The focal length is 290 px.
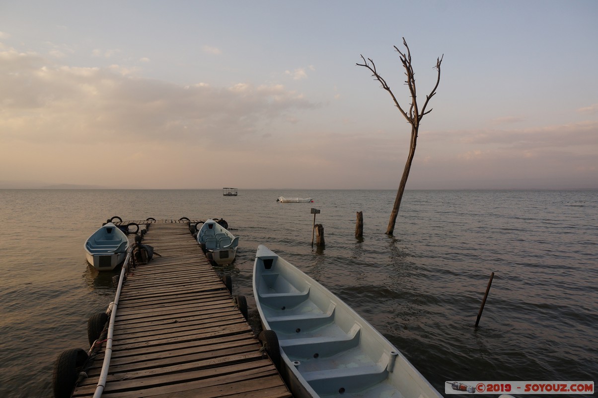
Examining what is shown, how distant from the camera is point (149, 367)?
5070mm

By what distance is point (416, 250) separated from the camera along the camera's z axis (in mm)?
18906

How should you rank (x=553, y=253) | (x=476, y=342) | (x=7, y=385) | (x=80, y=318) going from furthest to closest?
(x=553, y=253) → (x=80, y=318) → (x=476, y=342) → (x=7, y=385)

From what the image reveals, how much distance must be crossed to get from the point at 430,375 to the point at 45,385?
8585 millimetres

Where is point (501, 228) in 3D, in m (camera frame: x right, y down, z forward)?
(20.36, 2.97, 28.80)

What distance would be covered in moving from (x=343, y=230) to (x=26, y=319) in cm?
2294

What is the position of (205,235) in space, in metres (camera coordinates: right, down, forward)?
(-5.95, 2.29, 18.25)

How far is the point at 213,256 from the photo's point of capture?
15.1 metres

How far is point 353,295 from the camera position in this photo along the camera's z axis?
455 inches

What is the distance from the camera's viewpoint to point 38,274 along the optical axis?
13.9 metres

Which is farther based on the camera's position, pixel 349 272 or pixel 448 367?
pixel 349 272

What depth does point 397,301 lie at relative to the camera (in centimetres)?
1090

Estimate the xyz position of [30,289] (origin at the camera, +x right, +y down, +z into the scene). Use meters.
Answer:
(-11.12, 3.75, 11.87)

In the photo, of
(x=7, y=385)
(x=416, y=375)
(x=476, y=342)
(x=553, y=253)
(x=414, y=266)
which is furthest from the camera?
(x=553, y=253)

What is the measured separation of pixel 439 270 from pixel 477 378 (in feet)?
28.4

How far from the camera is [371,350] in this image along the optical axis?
18.9 ft

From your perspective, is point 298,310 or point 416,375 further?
point 298,310

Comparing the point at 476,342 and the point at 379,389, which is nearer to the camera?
the point at 379,389

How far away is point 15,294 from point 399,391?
14468 millimetres

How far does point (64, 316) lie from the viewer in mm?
9516

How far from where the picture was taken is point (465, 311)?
32.6 feet

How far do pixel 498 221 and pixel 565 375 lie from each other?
33.5 meters

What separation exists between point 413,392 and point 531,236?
88.3 ft
